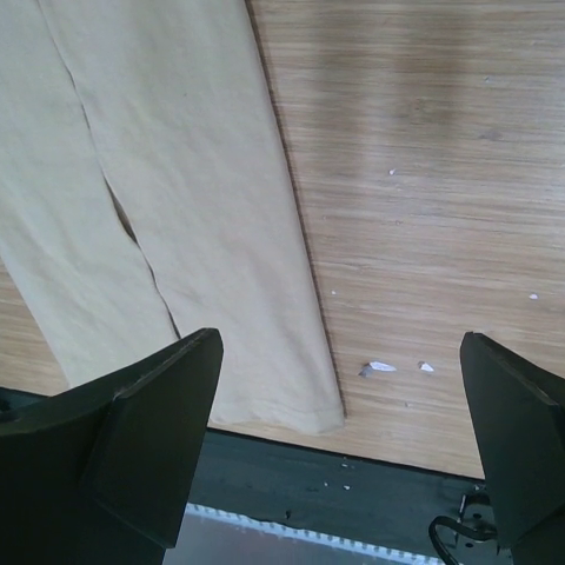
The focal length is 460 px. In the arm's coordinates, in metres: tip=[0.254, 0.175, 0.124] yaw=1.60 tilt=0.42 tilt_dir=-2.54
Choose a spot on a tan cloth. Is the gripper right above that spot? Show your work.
Tan cloth: pixel (167, 73)
Spot straight below the gripper: (390, 213)
Error right in the picture ≈ -0.116 m
Error up in the picture ≈ 0.065 m
Picture right, in the arm's axes = (cos(yaw), sin(yaw)) = (cos(1.60), sin(1.60)) = (-0.029, 1.000)
Picture up, in the arm's axes = (-sin(yaw), cos(yaw)) = (-1.000, -0.029)
Move = error right × picture right + error up × picture up = -0.116 × (-0.029, 1.000) + 0.065 × (-1.000, -0.029) = (-0.062, -0.118) m
New position = tip + move = (0.254, 0.175) + (-0.062, -0.118) = (0.192, 0.057) m
Length of the move = √((-0.062)² + (-0.118)²) = 0.133 m
Lined up (within 0.02 m)? 0.133 ≥ 0.02, so no
